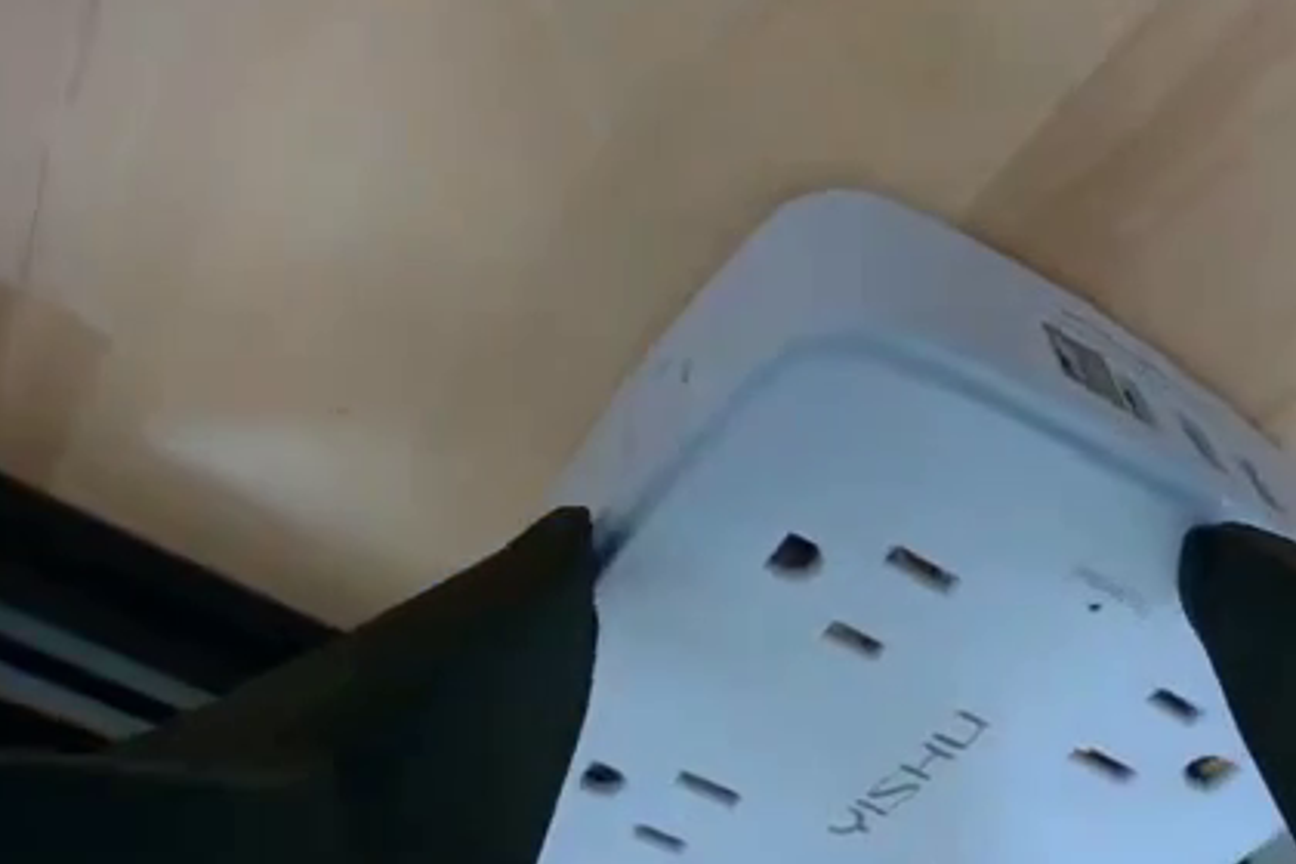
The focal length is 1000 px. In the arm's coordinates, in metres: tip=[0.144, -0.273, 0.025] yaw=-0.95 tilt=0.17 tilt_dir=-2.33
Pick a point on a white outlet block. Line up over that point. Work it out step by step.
White outlet block: pixel (933, 649)
Going straight down, the gripper lands at: (877, 553)
Error right in the picture ≈ 0.005 m
Error up in the picture ≈ -0.002 m
Picture right, in the arm's axes = (cos(yaw), sin(yaw)) = (cos(-0.95), sin(-0.95)) = (0.582, -0.813)
Picture up, in the arm's axes = (-sin(yaw), cos(yaw)) = (0.813, 0.582)
Move = error right × picture right + error up × picture up = 0.005 × (0.582, -0.813) + (-0.002) × (0.813, 0.582) = (0.001, -0.005) m
Target = tip + move = (0.144, -0.273) + (0.001, -0.005) = (0.145, -0.278) m
Distance to move = √(0.001² + (-0.005)²) = 0.005 m
Lined up already (within 0.02 m)? 0.005 < 0.02, so yes
